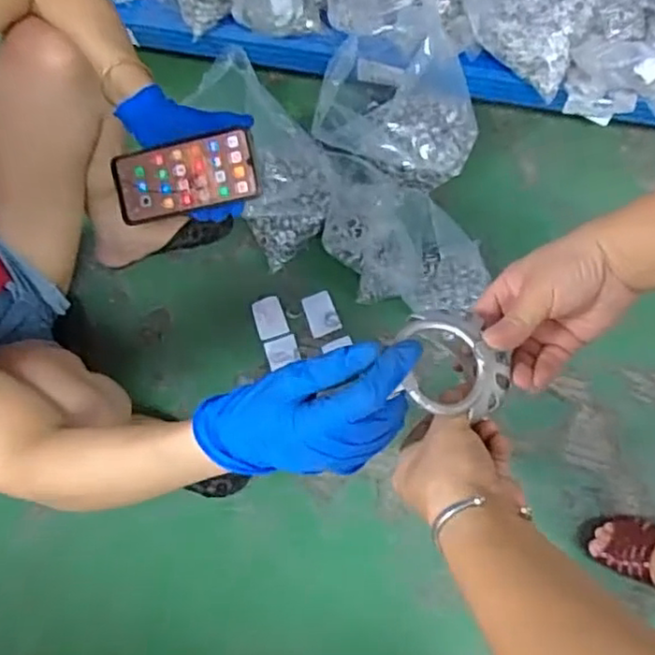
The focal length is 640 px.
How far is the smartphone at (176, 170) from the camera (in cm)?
72.1
